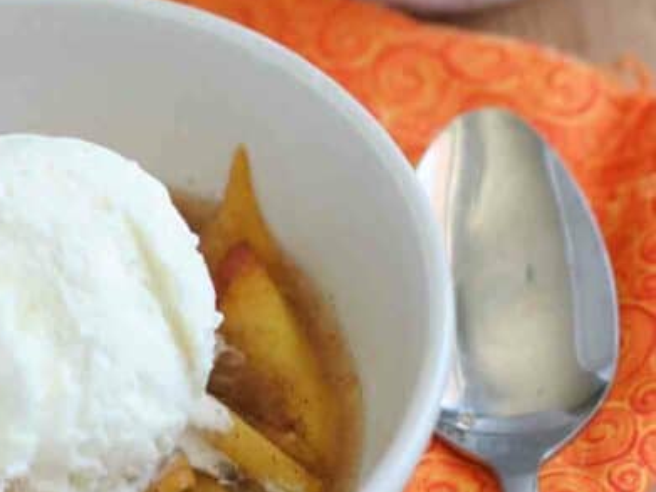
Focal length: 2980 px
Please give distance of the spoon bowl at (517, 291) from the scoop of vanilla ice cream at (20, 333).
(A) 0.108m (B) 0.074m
A
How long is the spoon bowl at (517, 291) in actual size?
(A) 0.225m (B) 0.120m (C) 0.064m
C
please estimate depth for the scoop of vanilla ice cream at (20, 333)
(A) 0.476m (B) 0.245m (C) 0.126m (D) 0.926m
A
